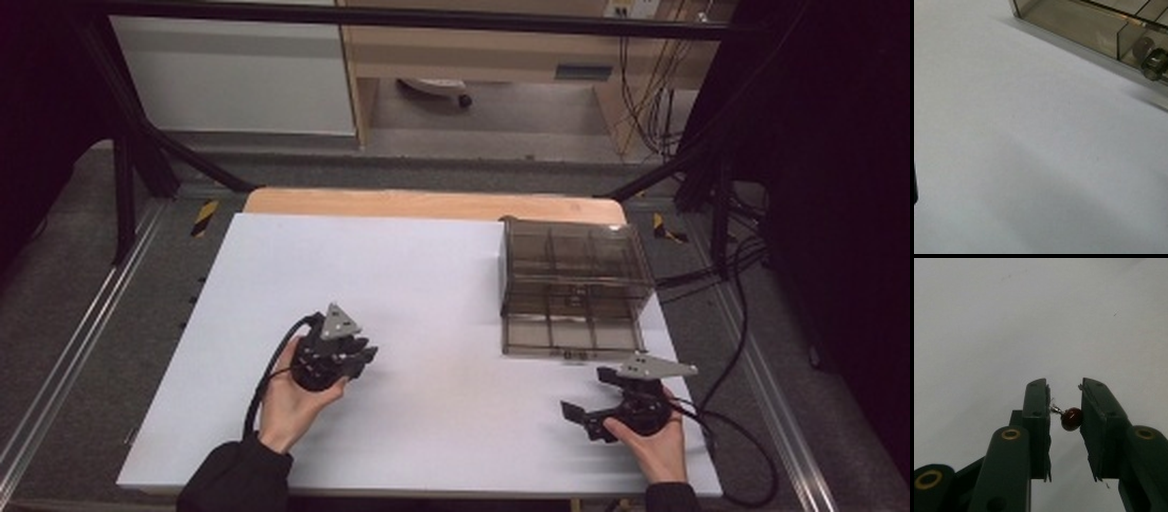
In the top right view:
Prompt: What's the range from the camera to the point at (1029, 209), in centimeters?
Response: Somewhere near 12.0 cm.

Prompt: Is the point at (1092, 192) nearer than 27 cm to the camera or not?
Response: yes

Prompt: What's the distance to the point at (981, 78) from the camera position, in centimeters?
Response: 16.8 cm or so.

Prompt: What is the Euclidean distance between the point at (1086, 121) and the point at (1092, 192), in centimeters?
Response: Roughly 3.4 cm.

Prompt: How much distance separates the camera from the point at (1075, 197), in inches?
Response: 4.7 in, roughly.

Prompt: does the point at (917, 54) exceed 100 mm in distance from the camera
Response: yes

